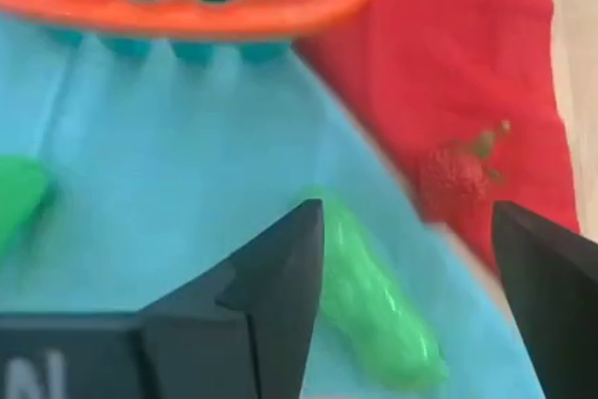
Seen from the wrist camera, the long green vegetable at (372, 303) is offset from the fingertips by 0.005m to the left.
Seen from the wrist camera, the small red strawberry at (460, 178) is offset from the fingertips by 0.033m to the right.
For the fingers to point right at the long green vegetable at (372, 303), the wrist-cam view says move down.
